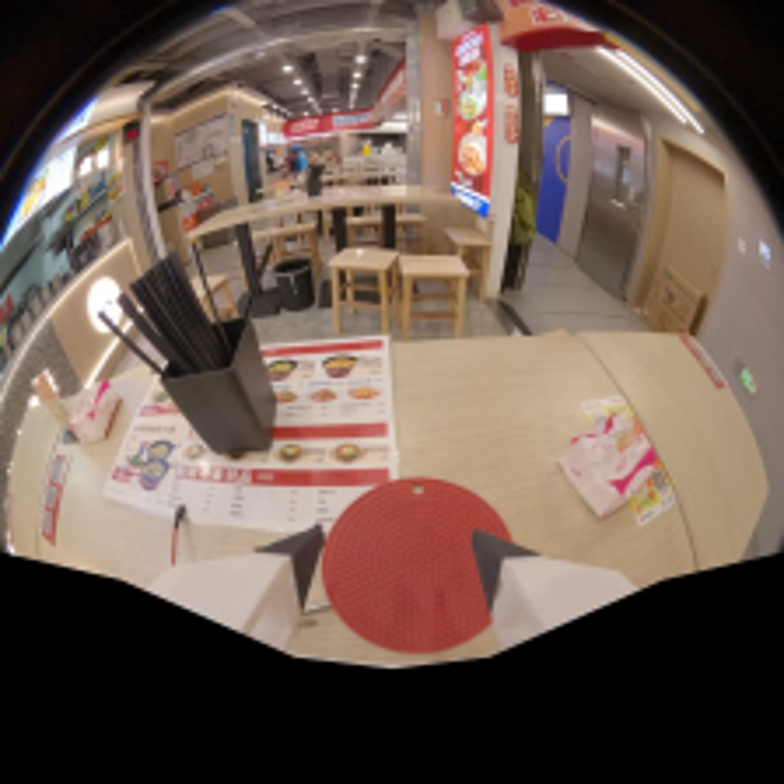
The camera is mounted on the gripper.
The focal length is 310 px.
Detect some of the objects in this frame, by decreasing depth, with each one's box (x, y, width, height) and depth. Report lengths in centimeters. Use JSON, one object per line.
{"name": "wooden stool", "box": [396, 214, 31, 42], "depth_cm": 200.9}
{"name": "wooden stool", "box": [252, 224, 70, 52], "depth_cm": 199.3}
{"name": "black trash bin", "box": [273, 259, 42, 53], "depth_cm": 175.8}
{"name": "wooden stool", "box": [444, 228, 46, 73], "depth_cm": 174.9}
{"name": "wooden stool", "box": [329, 248, 70, 84], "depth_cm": 141.6}
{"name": "wooden stool", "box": [189, 276, 49, 42], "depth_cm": 141.4}
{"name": "wooden stool", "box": [399, 256, 70, 84], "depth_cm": 137.9}
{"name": "paper menu", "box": [105, 336, 294, 196], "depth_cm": 34.4}
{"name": "pink white tissue pack", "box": [560, 416, 98, 102], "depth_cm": 25.2}
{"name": "black chopstick", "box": [119, 294, 77, 80], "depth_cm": 24.9}
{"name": "red round mat", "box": [322, 480, 189, 174], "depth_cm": 23.9}

